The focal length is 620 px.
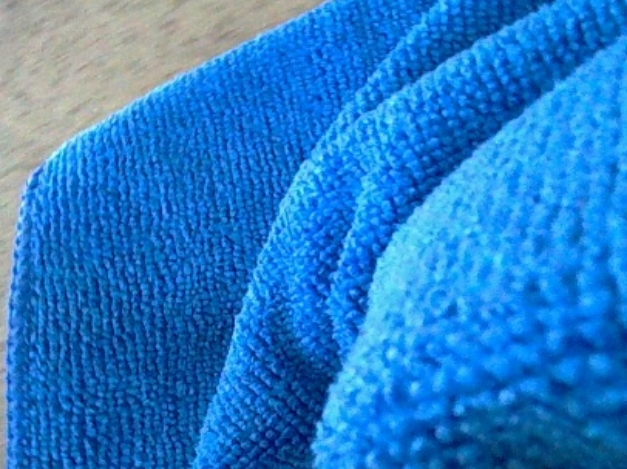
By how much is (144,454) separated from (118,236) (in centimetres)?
4.2

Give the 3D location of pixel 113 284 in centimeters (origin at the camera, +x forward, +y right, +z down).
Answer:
(11.9, -3.8, 1.0)

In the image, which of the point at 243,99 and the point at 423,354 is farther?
the point at 243,99

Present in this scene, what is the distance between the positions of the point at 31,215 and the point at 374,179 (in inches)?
3.12

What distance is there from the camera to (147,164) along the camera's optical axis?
0.129m

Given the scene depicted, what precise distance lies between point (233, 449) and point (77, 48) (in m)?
0.130

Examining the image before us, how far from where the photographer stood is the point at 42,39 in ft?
0.611

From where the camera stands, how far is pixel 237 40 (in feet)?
0.469

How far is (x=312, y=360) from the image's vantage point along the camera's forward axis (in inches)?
3.55

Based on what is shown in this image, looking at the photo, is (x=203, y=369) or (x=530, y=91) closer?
(x=530, y=91)

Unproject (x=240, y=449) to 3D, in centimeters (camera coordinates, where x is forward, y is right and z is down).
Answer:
(9.1, -1.1, 3.2)

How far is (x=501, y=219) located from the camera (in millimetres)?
64

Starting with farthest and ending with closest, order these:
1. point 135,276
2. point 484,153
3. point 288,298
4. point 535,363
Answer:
point 135,276 > point 288,298 > point 484,153 > point 535,363

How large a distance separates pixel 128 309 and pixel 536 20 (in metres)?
0.085

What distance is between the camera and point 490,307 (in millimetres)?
58

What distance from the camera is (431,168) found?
0.259 ft

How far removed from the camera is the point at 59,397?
0.112 meters

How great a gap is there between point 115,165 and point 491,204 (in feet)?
0.289

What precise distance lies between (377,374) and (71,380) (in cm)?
7.2

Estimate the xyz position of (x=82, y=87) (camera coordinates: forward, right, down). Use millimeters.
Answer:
(171, -61, -39)

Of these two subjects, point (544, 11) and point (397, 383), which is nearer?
point (397, 383)

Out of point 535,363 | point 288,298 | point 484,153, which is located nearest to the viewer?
point 535,363

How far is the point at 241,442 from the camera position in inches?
3.58
